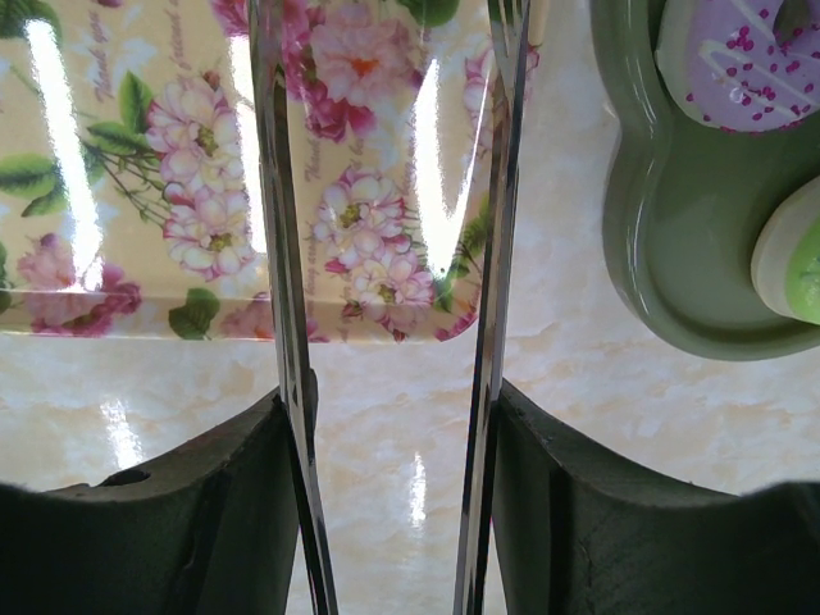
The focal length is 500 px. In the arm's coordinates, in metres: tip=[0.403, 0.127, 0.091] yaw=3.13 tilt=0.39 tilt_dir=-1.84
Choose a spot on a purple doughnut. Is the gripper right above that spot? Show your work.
Purple doughnut: pixel (741, 82)
Going straight down, the gripper lands at: (381, 280)
Error right in the picture ≈ 0.107 m
Error up in the picture ≈ 0.080 m
Picture right, in the arm's axes = (cos(yaw), sin(yaw)) = (cos(3.13), sin(3.13)) = (-1.000, 0.012)
Picture up, in the arm's axes = (-sin(yaw), cos(yaw)) = (-0.012, -1.000)
Move = error right × picture right + error up × picture up = 0.107 × (-1.000, 0.012) + 0.080 × (-0.012, -1.000) = (-0.108, -0.079) m
Goal = tip + move = (0.403, 0.127) + (-0.108, -0.079) = (0.295, 0.048) m
Length of the move = √((-0.108)² + (-0.079)²) = 0.134 m
Lined up (within 0.02 m)? 0.134 ≥ 0.02, so no
